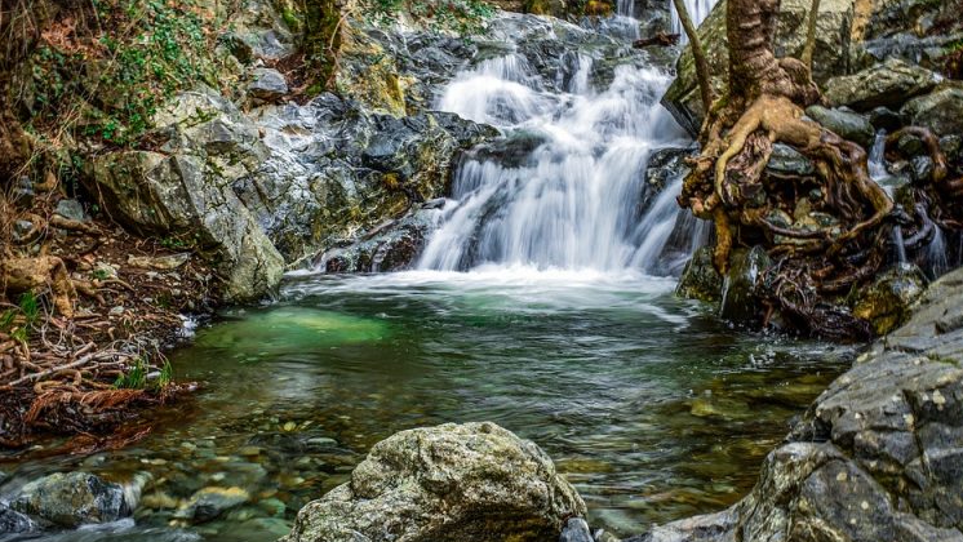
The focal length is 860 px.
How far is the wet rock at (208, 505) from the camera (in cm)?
458.6
